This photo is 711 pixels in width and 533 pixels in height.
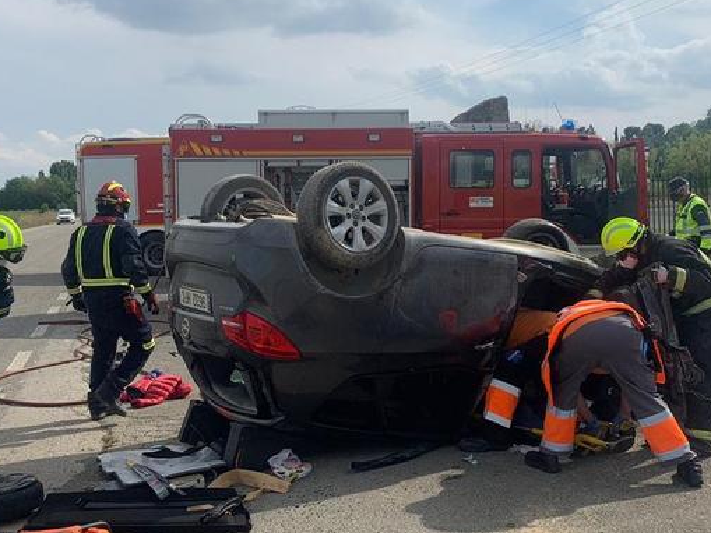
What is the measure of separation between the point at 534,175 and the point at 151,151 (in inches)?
340

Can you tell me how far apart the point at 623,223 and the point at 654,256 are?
289 millimetres

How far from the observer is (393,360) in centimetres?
520

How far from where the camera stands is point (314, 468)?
5445 mm

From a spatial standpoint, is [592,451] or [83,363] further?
[83,363]

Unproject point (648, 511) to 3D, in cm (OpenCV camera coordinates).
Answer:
(151, 126, 458)

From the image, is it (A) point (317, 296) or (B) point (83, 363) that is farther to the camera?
(B) point (83, 363)

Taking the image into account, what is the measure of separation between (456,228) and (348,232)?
1022cm

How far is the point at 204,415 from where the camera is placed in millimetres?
5809

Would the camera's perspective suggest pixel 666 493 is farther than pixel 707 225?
No

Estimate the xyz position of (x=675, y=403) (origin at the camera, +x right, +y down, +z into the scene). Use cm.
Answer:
(200, 86, 558)

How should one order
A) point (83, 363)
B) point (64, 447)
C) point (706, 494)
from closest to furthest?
point (706, 494), point (64, 447), point (83, 363)

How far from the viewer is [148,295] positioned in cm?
738

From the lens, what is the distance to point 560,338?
5.18 meters

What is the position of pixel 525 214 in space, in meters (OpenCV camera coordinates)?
(2.86, -0.88, 14.91)

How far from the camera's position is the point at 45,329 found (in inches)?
491

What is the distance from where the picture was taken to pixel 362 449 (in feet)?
18.7

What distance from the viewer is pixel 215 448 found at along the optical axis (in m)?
5.62

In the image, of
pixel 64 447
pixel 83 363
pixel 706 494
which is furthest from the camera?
pixel 83 363

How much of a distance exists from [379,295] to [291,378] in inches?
27.2

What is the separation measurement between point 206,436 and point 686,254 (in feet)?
11.0

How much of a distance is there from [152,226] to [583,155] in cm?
907

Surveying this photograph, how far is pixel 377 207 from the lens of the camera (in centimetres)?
519
